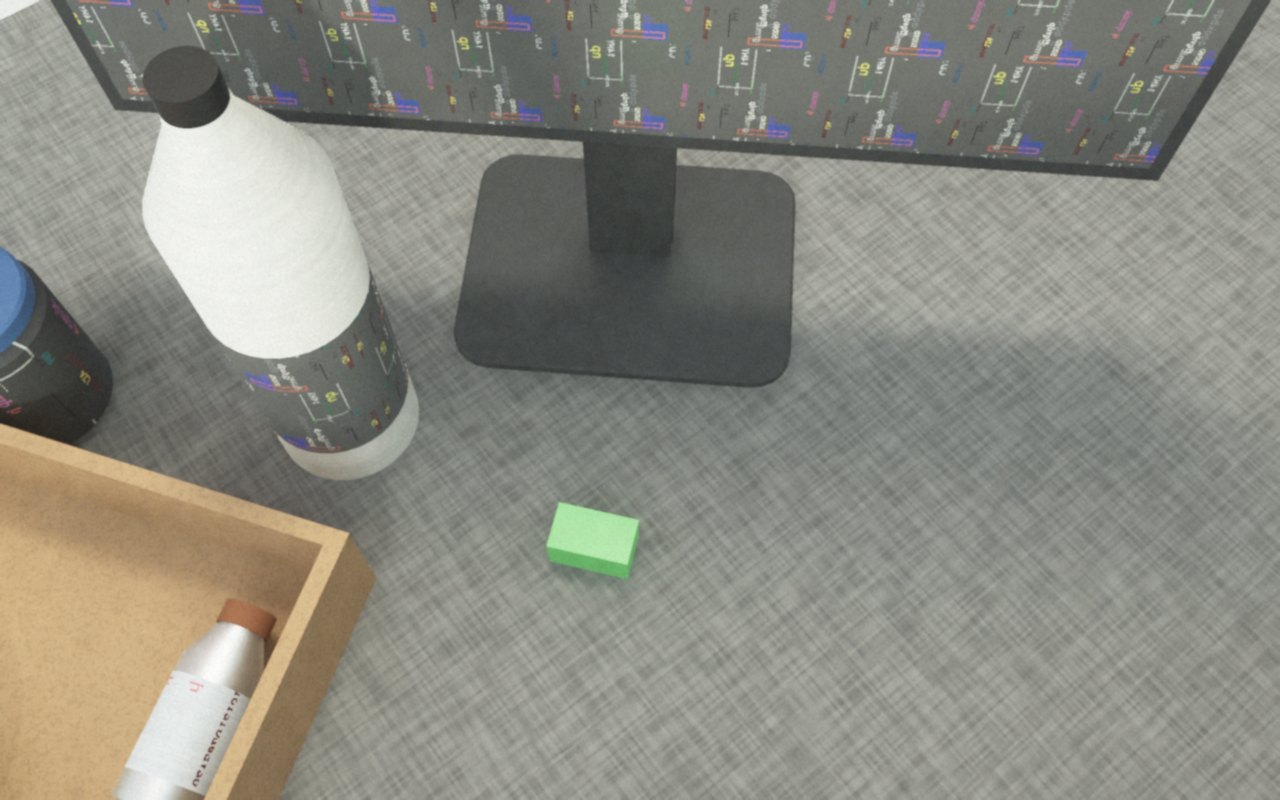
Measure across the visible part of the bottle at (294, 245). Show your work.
True size ≈ 8.6 cm
Edges: (196, 308), (348, 211)
Size in the image = sqrt((348 - 196)^2 + (308 - 211)^2) = 180 px
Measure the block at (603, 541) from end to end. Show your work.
True size ≈ 5.0 cm
Edges: (551, 530), (634, 549)
Size in the image = sqrt((634 - 551)^2 + (549 - 530)^2) = 85 px
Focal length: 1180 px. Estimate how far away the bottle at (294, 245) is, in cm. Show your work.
Distance from the camera = focal length * true size / size in the image = 1180 * 8.6 / 180 = 56.4 cm
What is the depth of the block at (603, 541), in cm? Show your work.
Distance from the camera = focal length * true size / size in the image = 1180 * 5.0 / 85 = 69.4 cm
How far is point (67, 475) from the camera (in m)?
0.68
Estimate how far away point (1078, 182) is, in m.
0.84
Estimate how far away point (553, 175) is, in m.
0.83
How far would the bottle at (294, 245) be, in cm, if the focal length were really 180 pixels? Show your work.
Distance from the camera = focal length * true size / size in the image = 180 * 8.6 / 180 = 8.6 cm
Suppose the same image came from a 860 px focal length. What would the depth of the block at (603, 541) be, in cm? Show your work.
Distance from the camera = focal length * true size / size in the image = 860 * 5.0 / 85 = 50.6 cm
